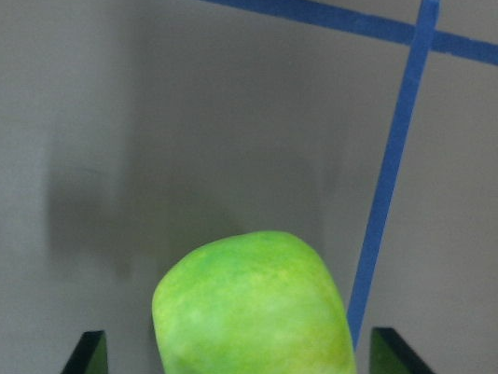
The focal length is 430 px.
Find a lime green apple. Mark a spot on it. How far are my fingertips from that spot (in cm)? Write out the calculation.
Where the fingertips would meet: at (235, 338), depth ≈ 16.0 cm
Lime green apple: at (248, 311), depth ≈ 14.5 cm
Ahead = object depth - fingertip depth = 14.5 - 16.0 = -1.5 cm
Right of the fingertips ≈ 0.3 cm
Down from the fingertips ≈ -1.5 cm
Straight-line distance = √(ahead² + right² + down²) = √((-1.5)² + 0.3² + (-1.5)²) = 2.1 cm
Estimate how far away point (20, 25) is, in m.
0.175
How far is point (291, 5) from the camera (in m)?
0.193
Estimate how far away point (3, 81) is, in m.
0.178
